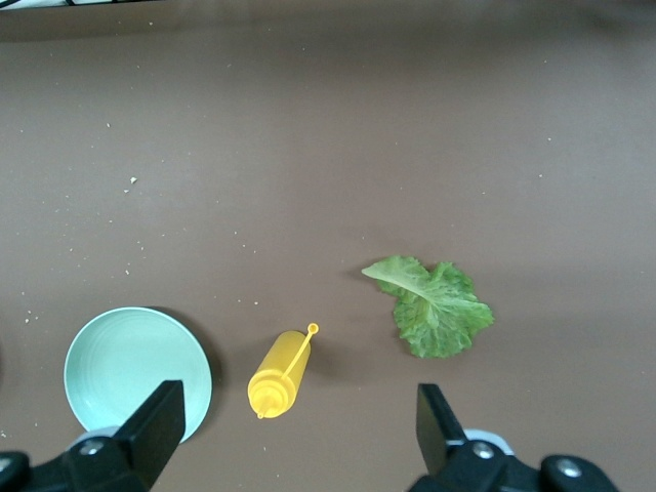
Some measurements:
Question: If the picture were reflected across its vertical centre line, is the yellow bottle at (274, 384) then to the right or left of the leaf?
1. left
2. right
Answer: 2.

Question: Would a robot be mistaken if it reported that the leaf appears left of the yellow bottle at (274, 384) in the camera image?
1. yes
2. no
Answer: 1.

